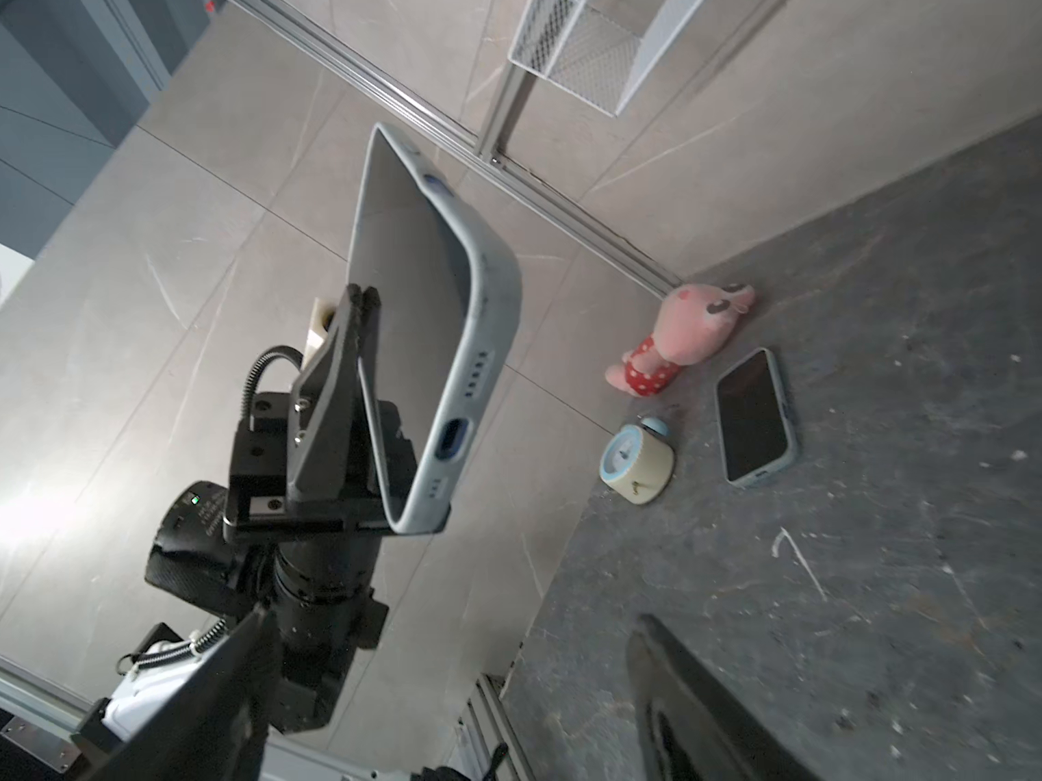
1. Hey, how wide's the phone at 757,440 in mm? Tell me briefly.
Something like 74 mm.
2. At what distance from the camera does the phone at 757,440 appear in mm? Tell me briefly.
Its depth is about 462 mm.
